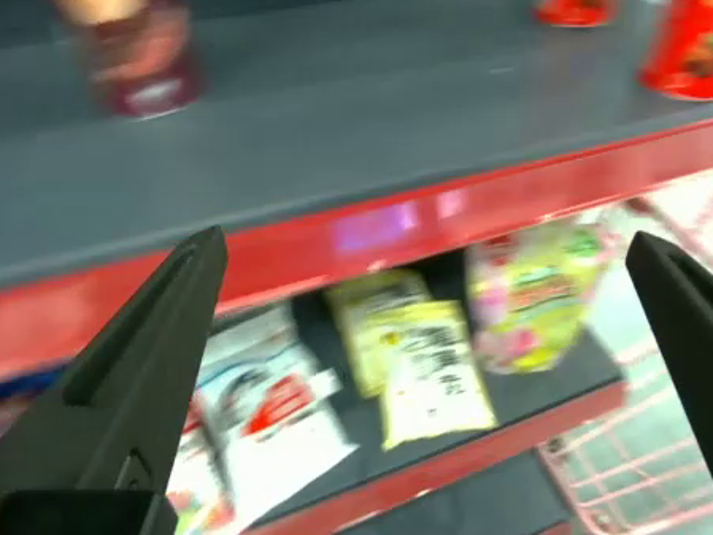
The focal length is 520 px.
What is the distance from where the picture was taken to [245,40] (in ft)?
1.473

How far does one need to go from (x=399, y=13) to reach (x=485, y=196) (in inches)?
10.54

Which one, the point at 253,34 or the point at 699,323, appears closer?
the point at 699,323

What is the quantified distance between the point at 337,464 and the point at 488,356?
23.1cm

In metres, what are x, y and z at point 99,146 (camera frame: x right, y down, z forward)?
(-0.162, -0.076, 0.343)

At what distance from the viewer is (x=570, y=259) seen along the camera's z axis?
591 millimetres

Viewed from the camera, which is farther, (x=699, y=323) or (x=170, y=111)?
(x=170, y=111)

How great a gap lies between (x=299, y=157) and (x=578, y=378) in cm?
52.7

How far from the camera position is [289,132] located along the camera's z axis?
0.340 metres

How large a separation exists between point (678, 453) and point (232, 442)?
103.3cm

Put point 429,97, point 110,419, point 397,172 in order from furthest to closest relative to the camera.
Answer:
point 429,97
point 397,172
point 110,419

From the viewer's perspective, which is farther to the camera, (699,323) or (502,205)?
(502,205)

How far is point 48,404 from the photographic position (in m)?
0.081

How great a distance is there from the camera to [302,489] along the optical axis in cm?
58.7

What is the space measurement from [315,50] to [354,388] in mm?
411

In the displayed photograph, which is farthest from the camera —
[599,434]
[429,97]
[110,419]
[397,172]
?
[599,434]

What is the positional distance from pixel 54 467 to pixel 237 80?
36.8 centimetres

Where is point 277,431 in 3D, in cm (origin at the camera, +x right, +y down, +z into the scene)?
(-8.9, 18.7, 60.0)

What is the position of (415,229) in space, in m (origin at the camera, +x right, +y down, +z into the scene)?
(0.034, -0.021, 0.300)

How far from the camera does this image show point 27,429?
77mm

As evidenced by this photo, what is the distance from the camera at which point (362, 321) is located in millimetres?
716

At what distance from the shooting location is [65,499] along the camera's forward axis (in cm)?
6.6

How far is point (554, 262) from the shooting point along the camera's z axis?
59.1 cm
